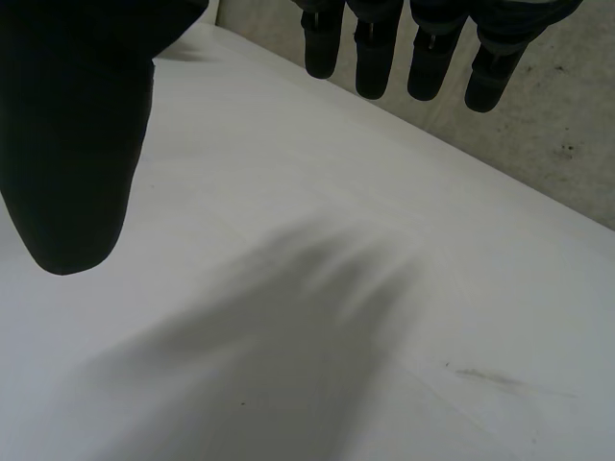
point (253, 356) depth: 168 mm.
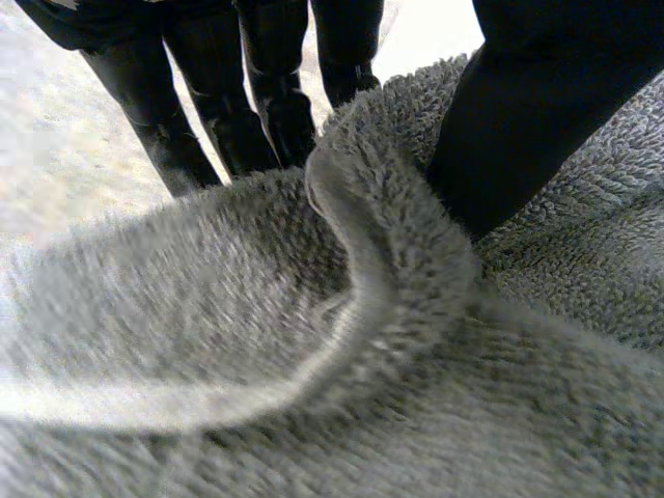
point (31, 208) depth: 460 mm.
